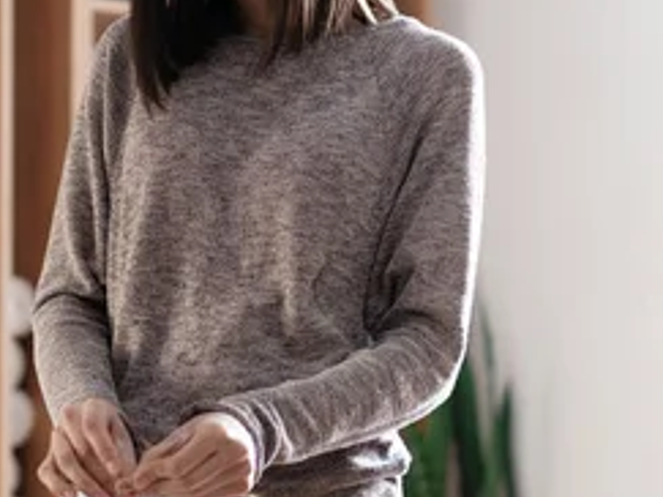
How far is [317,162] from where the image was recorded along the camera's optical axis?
1978 millimetres

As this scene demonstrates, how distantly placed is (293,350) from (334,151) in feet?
0.61

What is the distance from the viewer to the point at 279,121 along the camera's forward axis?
2.02m

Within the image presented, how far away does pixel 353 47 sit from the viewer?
6.68 feet

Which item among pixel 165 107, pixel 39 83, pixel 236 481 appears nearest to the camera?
pixel 236 481

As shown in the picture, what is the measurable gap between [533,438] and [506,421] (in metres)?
0.06

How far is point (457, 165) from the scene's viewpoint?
1934 millimetres

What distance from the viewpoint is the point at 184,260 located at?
201cm

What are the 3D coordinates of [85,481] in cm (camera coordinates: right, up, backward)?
(-20, -19, -181)

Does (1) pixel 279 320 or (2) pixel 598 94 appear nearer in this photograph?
(1) pixel 279 320

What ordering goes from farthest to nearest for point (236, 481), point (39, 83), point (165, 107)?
point (39, 83) → point (165, 107) → point (236, 481)

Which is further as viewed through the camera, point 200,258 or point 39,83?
point 39,83

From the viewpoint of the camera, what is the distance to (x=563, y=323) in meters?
4.02

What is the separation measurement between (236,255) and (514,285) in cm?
218

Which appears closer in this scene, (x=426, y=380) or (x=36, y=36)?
(x=426, y=380)

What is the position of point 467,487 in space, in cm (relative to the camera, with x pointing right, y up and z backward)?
(26, -45, -414)

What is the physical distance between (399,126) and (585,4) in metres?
2.10

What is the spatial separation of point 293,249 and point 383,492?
0.76 feet

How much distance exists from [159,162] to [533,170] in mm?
2122

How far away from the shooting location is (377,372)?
1.83 m

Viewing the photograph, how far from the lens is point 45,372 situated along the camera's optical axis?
6.57ft

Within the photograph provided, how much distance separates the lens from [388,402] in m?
1.83

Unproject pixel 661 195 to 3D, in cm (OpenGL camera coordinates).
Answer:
(58, 9, -385)
